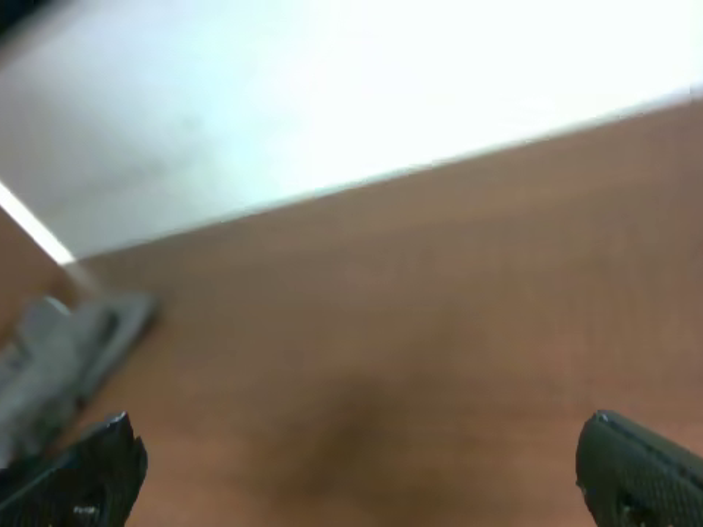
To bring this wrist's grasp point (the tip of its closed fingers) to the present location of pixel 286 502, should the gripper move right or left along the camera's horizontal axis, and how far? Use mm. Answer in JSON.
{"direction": "left", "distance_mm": 50}

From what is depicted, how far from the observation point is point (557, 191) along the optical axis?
0.507 metres

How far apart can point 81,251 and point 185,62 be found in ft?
1.897

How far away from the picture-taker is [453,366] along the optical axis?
0.389 m

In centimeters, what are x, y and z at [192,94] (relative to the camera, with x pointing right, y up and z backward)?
(-23.7, 25.3, -70.9)

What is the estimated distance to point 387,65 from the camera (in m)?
0.602

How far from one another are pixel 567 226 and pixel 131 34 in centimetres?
63.4

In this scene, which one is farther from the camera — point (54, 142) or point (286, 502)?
point (54, 142)

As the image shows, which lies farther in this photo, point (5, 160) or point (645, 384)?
point (5, 160)

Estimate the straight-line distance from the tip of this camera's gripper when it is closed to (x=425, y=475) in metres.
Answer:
0.263

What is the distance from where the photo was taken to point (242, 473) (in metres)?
0.397

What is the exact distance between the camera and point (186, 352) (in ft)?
1.886

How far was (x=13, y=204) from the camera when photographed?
0.990 metres

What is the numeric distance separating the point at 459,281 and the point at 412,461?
0.613ft

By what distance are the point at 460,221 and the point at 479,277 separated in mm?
104

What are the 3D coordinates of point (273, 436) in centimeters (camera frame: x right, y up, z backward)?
(-6.8, -15.1, -41.3)

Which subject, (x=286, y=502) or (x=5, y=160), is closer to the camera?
(x=286, y=502)

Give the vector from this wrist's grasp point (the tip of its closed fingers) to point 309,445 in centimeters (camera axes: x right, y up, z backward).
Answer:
(-3.5, -11.5, -29.5)

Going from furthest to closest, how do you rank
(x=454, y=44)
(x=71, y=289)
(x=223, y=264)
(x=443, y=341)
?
(x=71, y=289) → (x=223, y=264) → (x=454, y=44) → (x=443, y=341)

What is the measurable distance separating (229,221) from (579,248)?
0.590 metres

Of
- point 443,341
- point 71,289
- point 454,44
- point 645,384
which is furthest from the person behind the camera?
point 71,289

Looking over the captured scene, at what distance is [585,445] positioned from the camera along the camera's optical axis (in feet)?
0.306

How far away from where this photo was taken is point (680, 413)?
286 mm

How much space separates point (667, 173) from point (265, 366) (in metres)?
0.442

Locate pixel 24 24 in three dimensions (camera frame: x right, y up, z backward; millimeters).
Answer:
(-505, 370, -732)

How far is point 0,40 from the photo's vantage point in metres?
0.765

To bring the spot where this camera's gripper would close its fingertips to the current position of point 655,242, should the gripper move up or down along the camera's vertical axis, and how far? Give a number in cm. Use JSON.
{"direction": "up", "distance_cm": 5.3}
